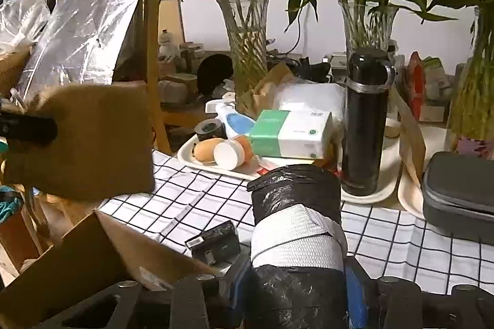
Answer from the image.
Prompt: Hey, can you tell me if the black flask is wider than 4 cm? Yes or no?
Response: Yes.

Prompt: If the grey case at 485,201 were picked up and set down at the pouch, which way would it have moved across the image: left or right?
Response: Left.

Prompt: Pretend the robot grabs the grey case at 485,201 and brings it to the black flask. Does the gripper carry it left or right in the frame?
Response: Left.

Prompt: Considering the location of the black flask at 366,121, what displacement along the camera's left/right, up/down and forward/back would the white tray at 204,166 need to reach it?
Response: Right 28.2 cm; up 6.0 cm; back 15.4 cm.

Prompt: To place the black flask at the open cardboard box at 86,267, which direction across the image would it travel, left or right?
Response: Left.

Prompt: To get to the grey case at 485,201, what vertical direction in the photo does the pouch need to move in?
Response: Down.

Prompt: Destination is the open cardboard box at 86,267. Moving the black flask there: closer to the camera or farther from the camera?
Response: Closer.

